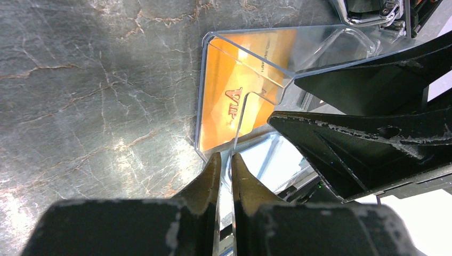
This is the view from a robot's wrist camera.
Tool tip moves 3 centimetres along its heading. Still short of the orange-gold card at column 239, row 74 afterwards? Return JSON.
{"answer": true}
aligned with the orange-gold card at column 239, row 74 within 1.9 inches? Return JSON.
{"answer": true}
